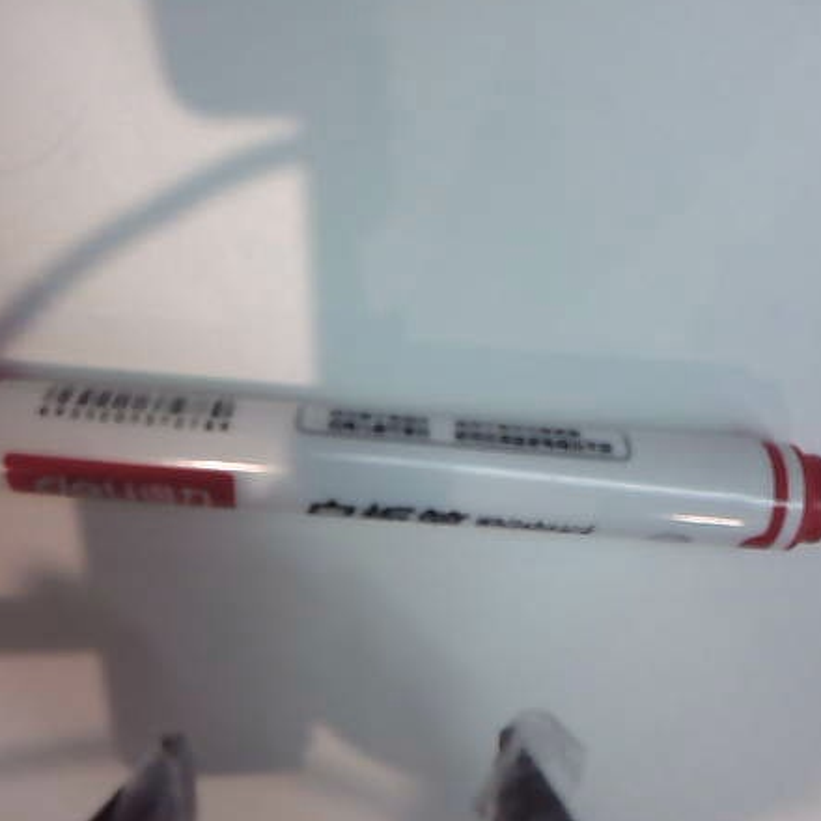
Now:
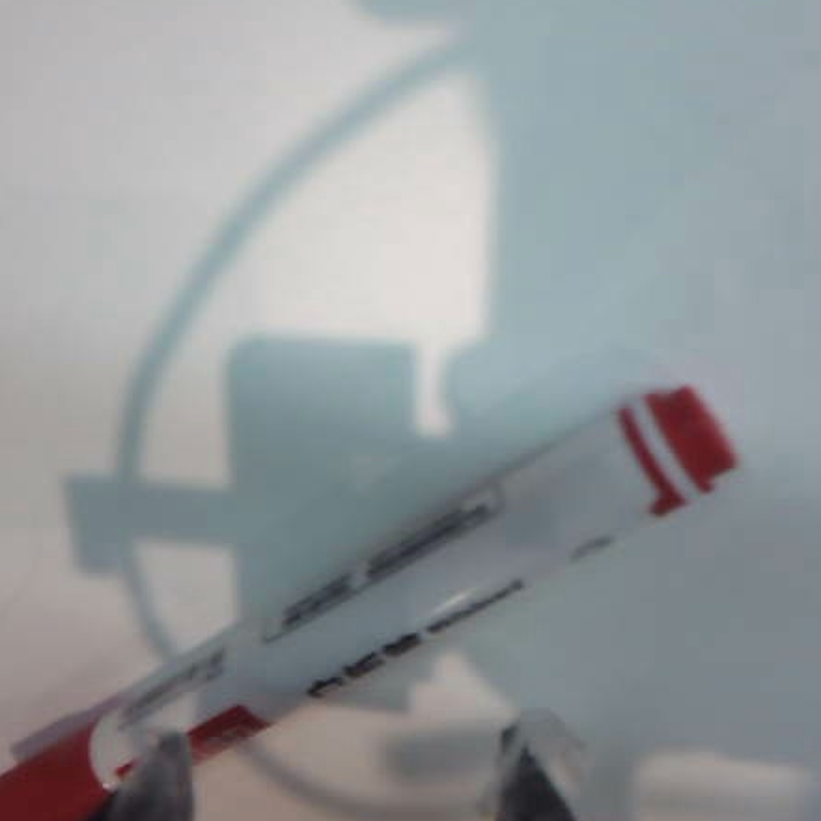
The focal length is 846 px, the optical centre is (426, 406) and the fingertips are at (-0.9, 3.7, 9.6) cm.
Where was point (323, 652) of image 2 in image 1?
[363, 478]
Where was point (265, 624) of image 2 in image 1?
[299, 411]
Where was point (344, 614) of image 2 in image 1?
[409, 456]
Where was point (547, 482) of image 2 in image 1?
[681, 462]
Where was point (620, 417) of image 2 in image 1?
[769, 450]
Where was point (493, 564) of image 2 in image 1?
[586, 500]
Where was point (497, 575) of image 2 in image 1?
[580, 511]
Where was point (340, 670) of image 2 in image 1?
[366, 505]
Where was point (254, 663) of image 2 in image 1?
[277, 444]
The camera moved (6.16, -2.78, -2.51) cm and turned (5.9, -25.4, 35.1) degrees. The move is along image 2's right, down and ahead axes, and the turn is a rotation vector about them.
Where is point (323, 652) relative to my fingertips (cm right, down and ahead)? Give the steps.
Same point in image 1: (363, 478)
Lens distortion: small
Without the rotation = (363, 478) rotated by (-5.9, 25.4, -35.1) degrees = (819, 477)
Disparity in x = 819 - 323 = 496 px
Pixels from centre = 819 - 426 = 393 px
Depth = (focal length * move right - pixels from centre * move ahead) / disparity = (846 * 6.16 - 393 * (-2.51)) / 496 = (5211.36 - (-986.43)) / 496 = 6197.79 / 496 = 12.5 cm
Right of the camera = (x - centre x) * depth / focal length = (323 - 426) * 12.5 / 846 = -1.5 cm
Down from the camera = (y - centre y) * depth / focal length = (652 - 406) * 12.5 / 846 = 3.6 cm
From the fingertips = (right, down, depth) - fingertips = (-1.5, 3.6, 12.5) - (-0.9, 3.7, 9.6) = (-0.6, -0.1, 2.9) cm
Would the fingertips close on that exact spot? no
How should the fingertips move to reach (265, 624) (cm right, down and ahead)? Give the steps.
Same point in image 1: (299, 411)
Lens distortion: small
Without the rotation = (299, 411) rotated by (-5.9, 25.4, -35.1) degrees = (714, 455)
Disparity in x = 714 - 265 = 449 px
Pixels from centre = 714 - 426 = 288 px
Depth = (focal length * move right - pixels from centre * move ahead) / disparity = (846 * 6.16 - 288 * (-2.51)) / 449 = (5211.36 - (-722.88)) / 449 = 5934.24 / 449 = 13.2 cm
Right of the camera = (x - centre x) * depth / focal length = (265 - 426) * 13.2 / 846 = -2.5 cm
Down from the camera = (y - centre y) * depth / focal length = (624 - 406) * 13.2 / 846 = 3.4 cm
From the fingertips = (right, down, depth) - fingertips = (-2.5, 3.4, 13.2) - (-0.9, 3.7, 9.6) = (-1.6, -0.3, 3.6) cm
Would the fingertips close on that exact spot? no
